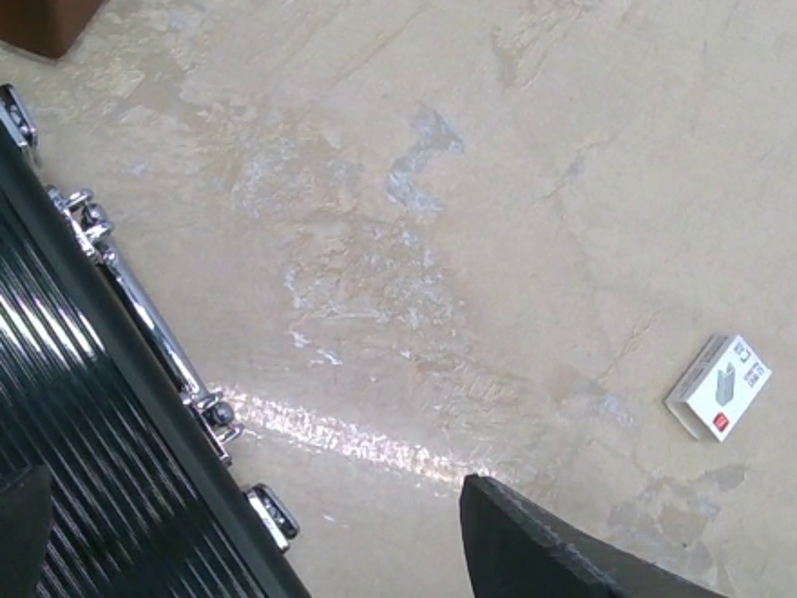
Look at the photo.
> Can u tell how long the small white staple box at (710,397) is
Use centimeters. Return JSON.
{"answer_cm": 5.6}
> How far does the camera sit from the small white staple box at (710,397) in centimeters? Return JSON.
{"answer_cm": 36.6}
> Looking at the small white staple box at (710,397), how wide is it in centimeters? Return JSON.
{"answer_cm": 3.6}
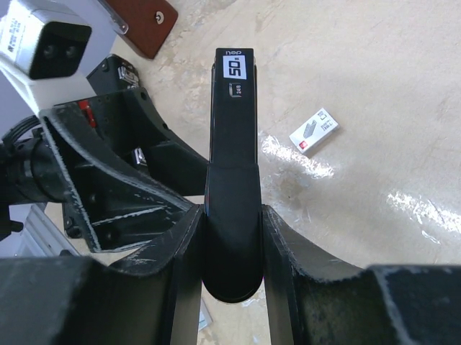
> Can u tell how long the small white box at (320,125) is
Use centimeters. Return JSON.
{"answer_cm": 5.3}
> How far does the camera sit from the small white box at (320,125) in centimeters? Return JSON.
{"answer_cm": 33.7}
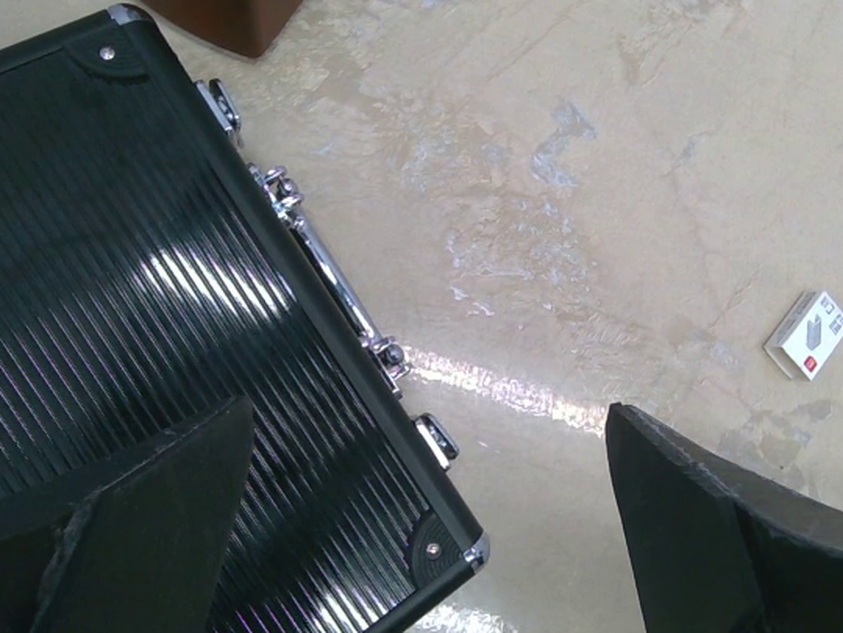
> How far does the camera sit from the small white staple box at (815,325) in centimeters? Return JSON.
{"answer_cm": 38.3}
